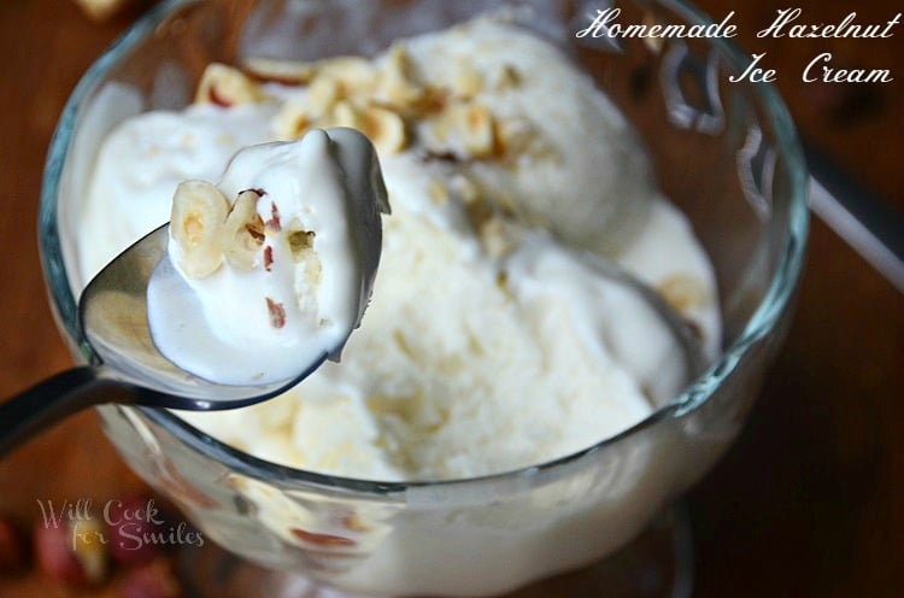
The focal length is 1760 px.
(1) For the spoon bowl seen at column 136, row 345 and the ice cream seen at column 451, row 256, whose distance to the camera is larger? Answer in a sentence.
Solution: Of the two, the spoon bowl seen at column 136, row 345 and the ice cream seen at column 451, row 256, the farther is the ice cream.
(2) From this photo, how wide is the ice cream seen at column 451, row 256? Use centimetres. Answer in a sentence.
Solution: The real width of the ice cream seen at column 451, row 256 is roughly 10.5 cm.
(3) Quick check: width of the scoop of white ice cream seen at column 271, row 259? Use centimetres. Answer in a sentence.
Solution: The physical width of the scoop of white ice cream seen at column 271, row 259 comes out to 3.0 cm.
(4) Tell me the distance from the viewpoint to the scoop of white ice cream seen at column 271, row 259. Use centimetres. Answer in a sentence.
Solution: The distance from the camera to the scoop of white ice cream seen at column 271, row 259 is 23.8 cm.
